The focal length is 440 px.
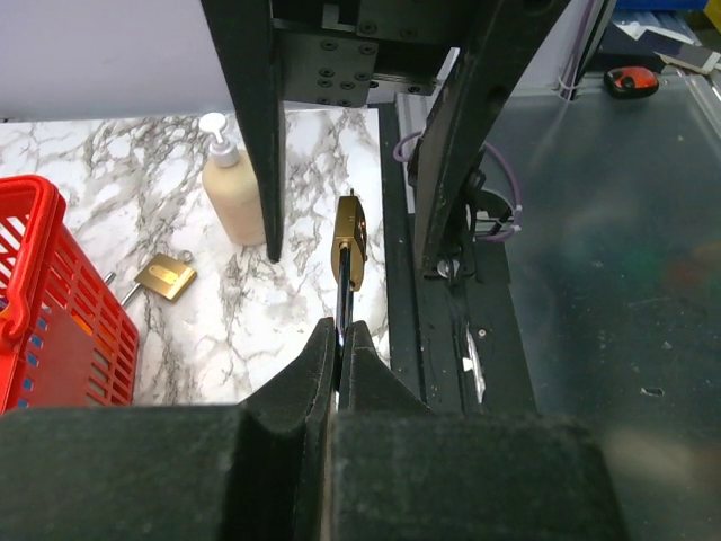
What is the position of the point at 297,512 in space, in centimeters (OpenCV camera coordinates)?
(-1.0, 3.5, 6.6)

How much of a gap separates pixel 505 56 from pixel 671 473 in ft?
1.633

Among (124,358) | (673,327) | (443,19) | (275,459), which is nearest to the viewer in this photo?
(275,459)

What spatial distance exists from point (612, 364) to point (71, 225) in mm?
757

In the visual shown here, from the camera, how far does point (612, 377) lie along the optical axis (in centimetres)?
50.6

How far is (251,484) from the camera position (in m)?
0.047

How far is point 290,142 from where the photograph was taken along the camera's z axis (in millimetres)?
724

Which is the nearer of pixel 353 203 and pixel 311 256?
pixel 353 203

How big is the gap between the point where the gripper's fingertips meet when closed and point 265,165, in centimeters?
6.8

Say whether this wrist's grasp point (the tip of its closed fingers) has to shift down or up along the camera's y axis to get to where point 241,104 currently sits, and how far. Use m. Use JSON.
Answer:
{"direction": "up", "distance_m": 0.077}

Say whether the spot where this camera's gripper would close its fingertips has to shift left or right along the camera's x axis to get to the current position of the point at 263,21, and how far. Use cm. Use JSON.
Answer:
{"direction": "left", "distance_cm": 2.4}

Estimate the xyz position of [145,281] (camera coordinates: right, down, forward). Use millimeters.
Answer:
(-285, 7, 575)

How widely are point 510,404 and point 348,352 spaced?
1.424 ft

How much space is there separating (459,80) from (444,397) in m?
0.409

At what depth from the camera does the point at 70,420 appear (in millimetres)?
34

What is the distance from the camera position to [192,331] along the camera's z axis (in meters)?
0.552

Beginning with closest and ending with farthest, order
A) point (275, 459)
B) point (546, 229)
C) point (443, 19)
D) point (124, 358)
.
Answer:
point (275, 459), point (443, 19), point (124, 358), point (546, 229)

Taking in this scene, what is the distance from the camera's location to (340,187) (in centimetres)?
67.0

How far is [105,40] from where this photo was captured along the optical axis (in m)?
0.700

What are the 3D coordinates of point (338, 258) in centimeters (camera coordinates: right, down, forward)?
(-0.9, -0.7, 16.8)

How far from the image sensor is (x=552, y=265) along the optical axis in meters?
0.586

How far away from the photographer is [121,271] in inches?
23.71

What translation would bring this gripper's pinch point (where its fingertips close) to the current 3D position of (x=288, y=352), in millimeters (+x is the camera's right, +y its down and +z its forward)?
(-84, 73, 384)

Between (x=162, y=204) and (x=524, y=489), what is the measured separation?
28.20 inches

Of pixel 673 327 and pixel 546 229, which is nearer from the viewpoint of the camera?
pixel 673 327

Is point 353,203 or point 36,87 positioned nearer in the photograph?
point 353,203

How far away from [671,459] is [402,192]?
0.462m
